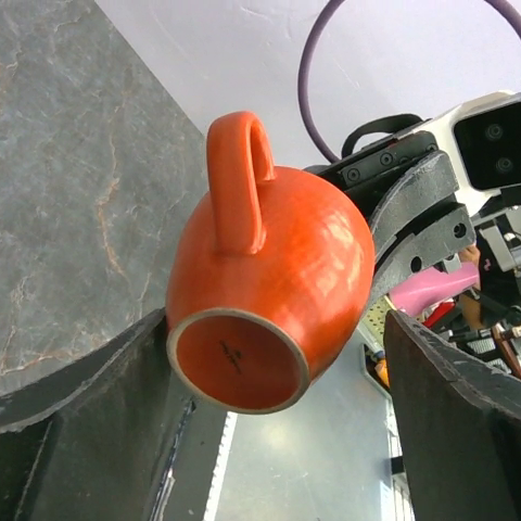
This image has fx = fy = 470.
Looking at the orange cup at pixel (272, 266), how wide is it?
2.2in
What is the distance between the camera and the orange cup at pixel (272, 266)?
4.6in
